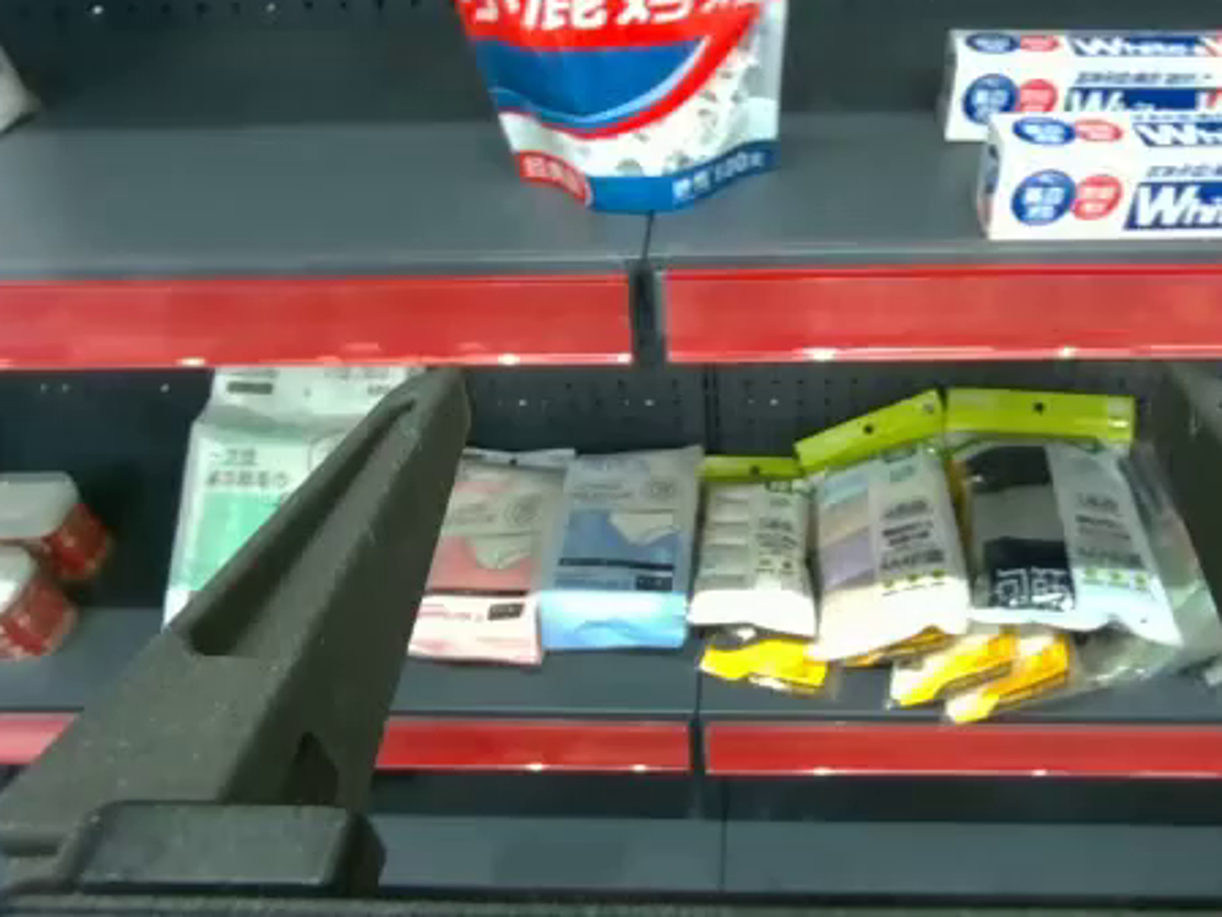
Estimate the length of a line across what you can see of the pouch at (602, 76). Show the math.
Physical size ≈ 13.4 cm
Opposite edges: (483, 76), (779, 76)
Size in the image = 779 - 483 = 296 px
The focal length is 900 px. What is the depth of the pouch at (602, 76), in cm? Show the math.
Distance = focal length * physical size / size in the image = 900 * 13.4 / 296 = 40.7 cm
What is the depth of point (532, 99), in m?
0.41
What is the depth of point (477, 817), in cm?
100.1
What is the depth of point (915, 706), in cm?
70.1
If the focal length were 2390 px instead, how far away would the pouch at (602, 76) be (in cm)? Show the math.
Distance = focal length * physical size / size in the image = 2390 * 13.4 / 296 = 108.2 cm
